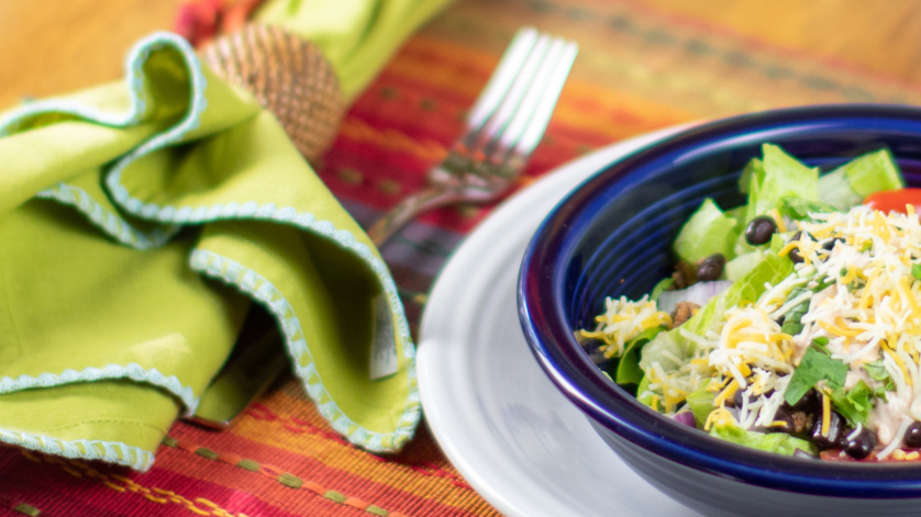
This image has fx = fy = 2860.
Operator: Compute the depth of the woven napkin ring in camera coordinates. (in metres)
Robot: 0.96 m
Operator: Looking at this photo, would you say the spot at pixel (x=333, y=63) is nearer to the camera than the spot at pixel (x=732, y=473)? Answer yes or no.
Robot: No
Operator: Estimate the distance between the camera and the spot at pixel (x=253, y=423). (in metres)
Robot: 0.86 m
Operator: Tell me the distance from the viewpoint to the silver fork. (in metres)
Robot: 0.97 m
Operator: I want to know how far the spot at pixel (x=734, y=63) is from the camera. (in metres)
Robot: 1.03 m
